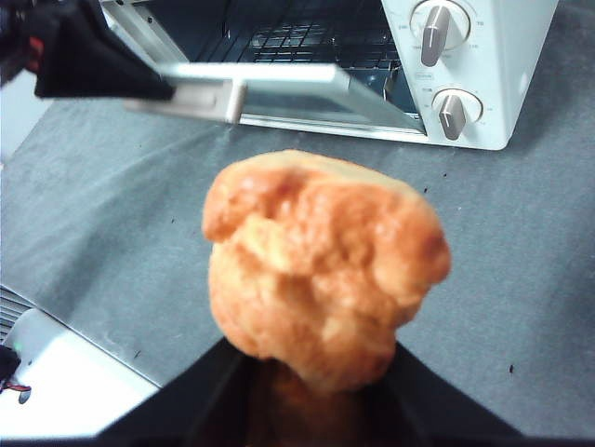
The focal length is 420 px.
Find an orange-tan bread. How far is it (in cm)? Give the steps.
Position in the image: (321, 265)
Edge pixels: (205, 207), (415, 313)
Span in the image = sqrt((415 - 205)^2 + (313 - 207)^2) = 235 px
Real span: about 4.7 cm
Distance from the camera = focal length * real span / span in the image = 420 * 4.7 / 235 = 8.4 cm
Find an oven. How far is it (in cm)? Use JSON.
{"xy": [502, 65], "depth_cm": 27.2}
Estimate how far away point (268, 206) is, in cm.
7.9
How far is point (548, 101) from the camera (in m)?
0.37
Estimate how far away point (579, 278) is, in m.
0.30
